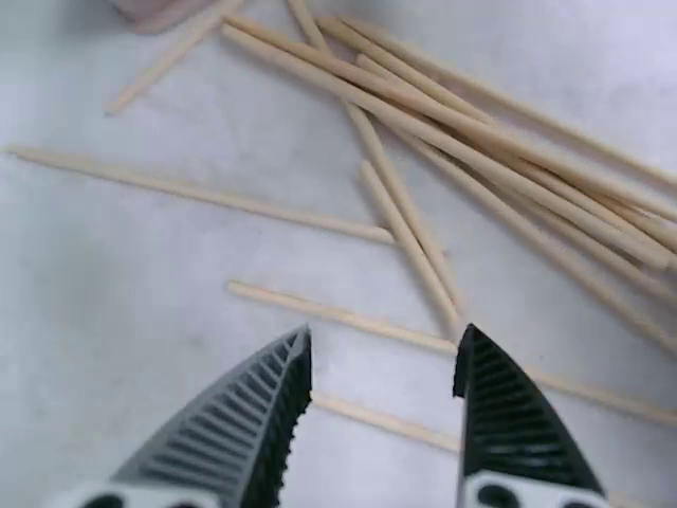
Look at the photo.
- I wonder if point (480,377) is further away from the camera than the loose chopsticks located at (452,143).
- no
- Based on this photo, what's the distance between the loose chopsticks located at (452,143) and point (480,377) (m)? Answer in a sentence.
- The segment joining the loose chopsticks located at (452,143) and point (480,377) has a length of 0.111 meters.
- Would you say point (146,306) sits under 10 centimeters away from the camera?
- no
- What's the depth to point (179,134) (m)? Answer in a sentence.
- Point (179,134) lies at roughly 0.208 meters from the camera.
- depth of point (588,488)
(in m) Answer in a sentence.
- From the lens, point (588,488) is about 0.075 meters away.
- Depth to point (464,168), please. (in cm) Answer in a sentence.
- Point (464,168) appears at a camera distance of 19.5 centimeters.
